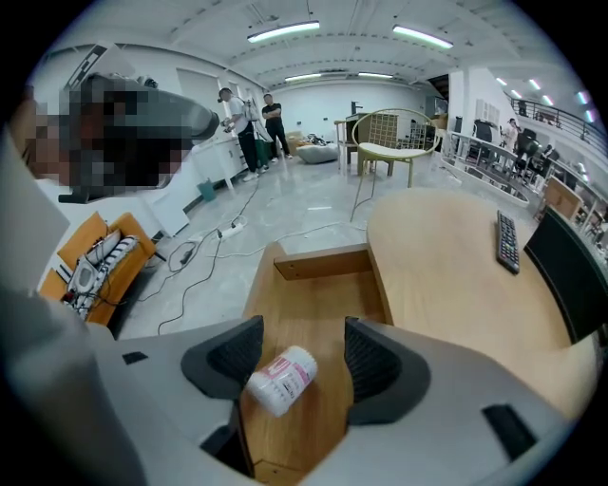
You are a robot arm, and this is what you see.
[request] the spot at pixel (237, 188) or the spot at pixel (351, 221) nearer to camera
[reply] Closer: the spot at pixel (351, 221)
[request] Estimate the camera's range to the spot at pixel (297, 266).
[reply] Close to 10.1 inches.
[request] Where in the image do you see the open wooden drawer, and how far from the camera (in inches)?
[reply] (317, 261), 9.5 inches
